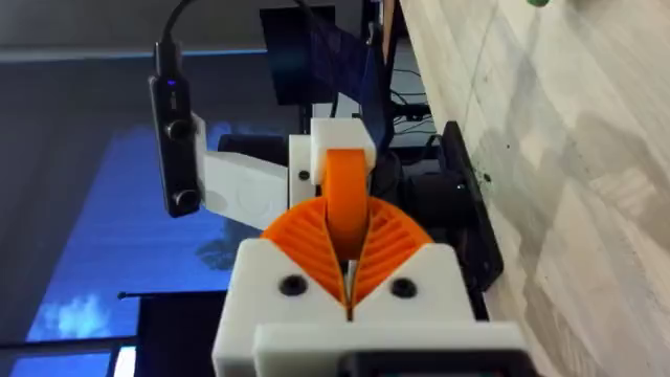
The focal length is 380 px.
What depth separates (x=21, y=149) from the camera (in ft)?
9.093

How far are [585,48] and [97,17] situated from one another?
3756 millimetres

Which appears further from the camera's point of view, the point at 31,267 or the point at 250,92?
the point at 250,92

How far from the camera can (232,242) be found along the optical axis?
257.9 cm

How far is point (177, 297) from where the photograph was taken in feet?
4.859

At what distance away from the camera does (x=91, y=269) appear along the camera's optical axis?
8.002 ft

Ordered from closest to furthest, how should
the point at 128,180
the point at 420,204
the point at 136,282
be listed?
the point at 420,204, the point at 136,282, the point at 128,180

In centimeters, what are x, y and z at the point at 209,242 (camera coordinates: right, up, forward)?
(-86.9, -39.9, 256.8)

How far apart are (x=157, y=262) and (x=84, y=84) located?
166.9 centimetres

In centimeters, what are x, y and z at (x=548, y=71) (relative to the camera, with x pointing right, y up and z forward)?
(15.5, 8.3, 28.4)

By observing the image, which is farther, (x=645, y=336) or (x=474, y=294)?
(x=474, y=294)

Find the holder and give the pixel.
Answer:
(335, 138)

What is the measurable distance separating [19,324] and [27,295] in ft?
0.536

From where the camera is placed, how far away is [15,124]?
286.2 centimetres

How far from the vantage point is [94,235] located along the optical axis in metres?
2.532

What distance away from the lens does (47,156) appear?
9.046 ft

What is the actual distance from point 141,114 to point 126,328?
1.574 meters

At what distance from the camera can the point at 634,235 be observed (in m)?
0.208
